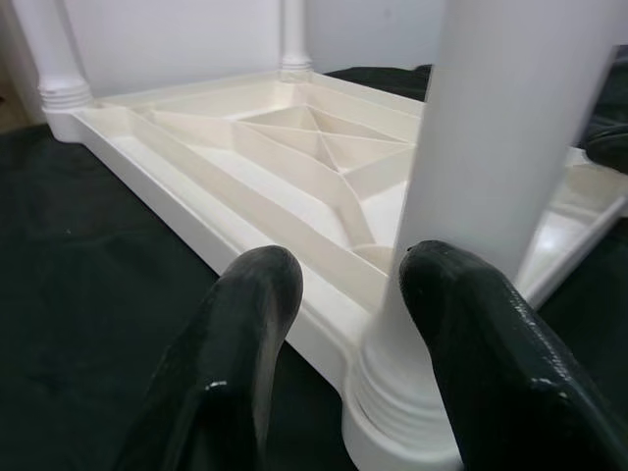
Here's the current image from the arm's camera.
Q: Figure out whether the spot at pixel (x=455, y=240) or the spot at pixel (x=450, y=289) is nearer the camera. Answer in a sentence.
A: Of the two, the spot at pixel (x=450, y=289) and the spot at pixel (x=455, y=240), the one nearest the camera is the spot at pixel (x=450, y=289).
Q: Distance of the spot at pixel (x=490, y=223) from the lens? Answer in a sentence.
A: The range from the camera to the spot at pixel (x=490, y=223) is 9.7 cm.
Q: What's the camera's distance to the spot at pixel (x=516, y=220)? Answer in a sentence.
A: By my estimate, the spot at pixel (x=516, y=220) is 9.7 cm from the camera.
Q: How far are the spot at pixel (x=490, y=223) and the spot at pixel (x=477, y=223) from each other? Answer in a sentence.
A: The distance from the spot at pixel (x=490, y=223) to the spot at pixel (x=477, y=223) is 0.3 cm.
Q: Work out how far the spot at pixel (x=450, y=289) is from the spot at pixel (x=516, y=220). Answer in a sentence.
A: The spot at pixel (x=516, y=220) lies at a distance from the spot at pixel (x=450, y=289) of about 3.4 cm.
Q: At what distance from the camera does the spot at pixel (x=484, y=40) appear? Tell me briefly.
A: The spot at pixel (x=484, y=40) sits 8.3 cm from the camera.
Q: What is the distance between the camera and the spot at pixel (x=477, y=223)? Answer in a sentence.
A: Seen from the camera, the spot at pixel (x=477, y=223) lies at a depth of 9.7 cm.
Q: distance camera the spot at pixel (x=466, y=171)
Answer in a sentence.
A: From the viewpoint of this photo, the spot at pixel (x=466, y=171) is 9.4 cm away.
